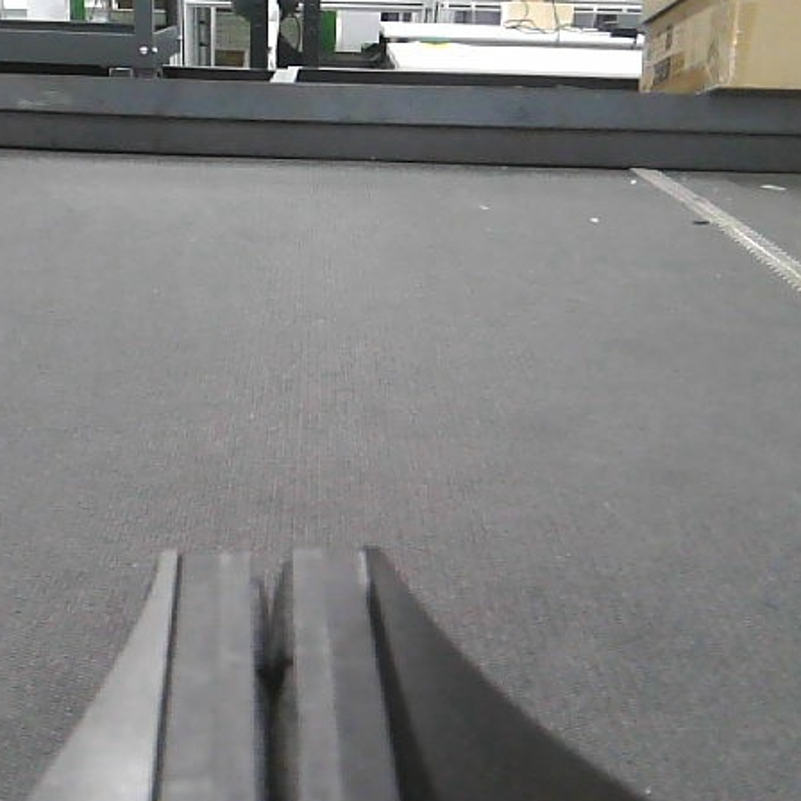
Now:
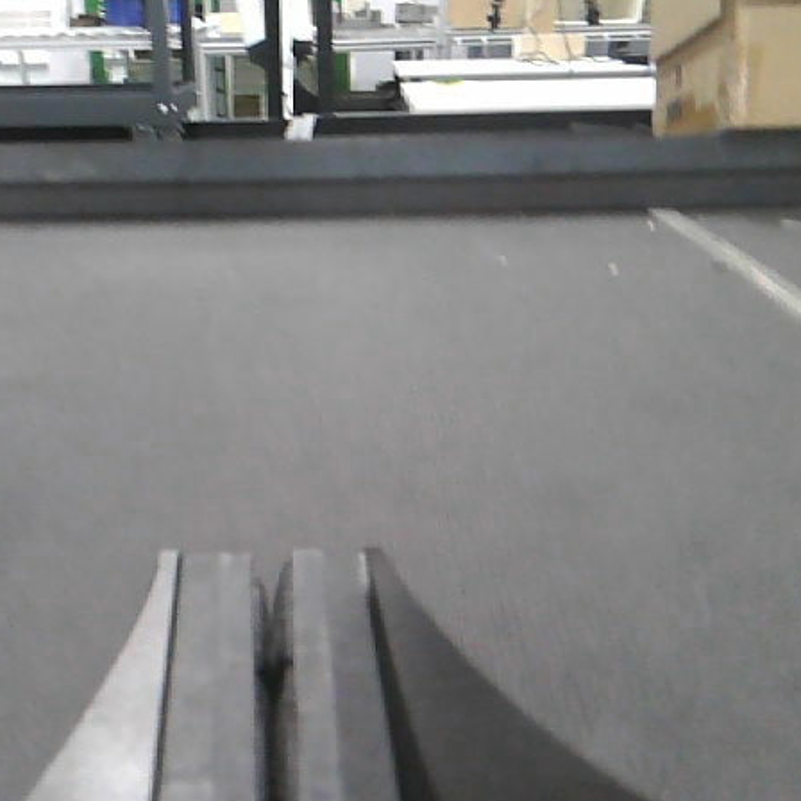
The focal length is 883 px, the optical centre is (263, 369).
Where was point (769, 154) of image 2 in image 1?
[755, 117]
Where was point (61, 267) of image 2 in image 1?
[30, 193]
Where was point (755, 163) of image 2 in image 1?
[740, 126]
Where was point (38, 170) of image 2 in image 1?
[10, 97]
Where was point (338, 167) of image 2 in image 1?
[321, 109]
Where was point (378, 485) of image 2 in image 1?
[347, 409]
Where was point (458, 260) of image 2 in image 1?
[439, 206]
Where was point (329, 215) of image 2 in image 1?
[310, 159]
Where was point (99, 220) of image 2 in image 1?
[72, 153]
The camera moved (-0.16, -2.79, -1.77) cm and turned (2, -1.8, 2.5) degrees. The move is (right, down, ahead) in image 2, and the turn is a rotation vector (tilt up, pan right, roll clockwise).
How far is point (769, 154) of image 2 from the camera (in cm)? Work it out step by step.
Same point in image 1: (755, 117)
Lens distortion: small
With the camera's turn undone = (755, 117) rotated by (-2, 1.8, -2.5) degrees = (776, 124)
Shift in y = 124 - 154 = -30 px
Pixels from centre = 124 - 369 = -245 px
Depth = (focal length * move down - pixels from centre * move ahead) / shift = (883 * (-2.79) - (-245) * (-1.77)) / (-30) = (-2463.57 - 433.65) / (-30) = -2897.22 / (-30) = 96.6 cm
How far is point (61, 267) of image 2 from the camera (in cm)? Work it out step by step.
Same point in image 1: (30, 193)
Lens distortion: small
With the camera's turn undone = (30, 193) rotated by (-2, 1.8, -2.5) degrees = (54, 236)
Shift in y = 236 - 267 = -31 px
Pixels from centre = 236 - 369 = -133 px
Depth = (focal length * move down - pixels from centre * move ahead) / shift = (883 * (-2.79) - (-133) * (-1.77)) / (-31) = (-2463.57 - 235.41) / (-31) = -2698.98 / (-31) = 87.1 cm
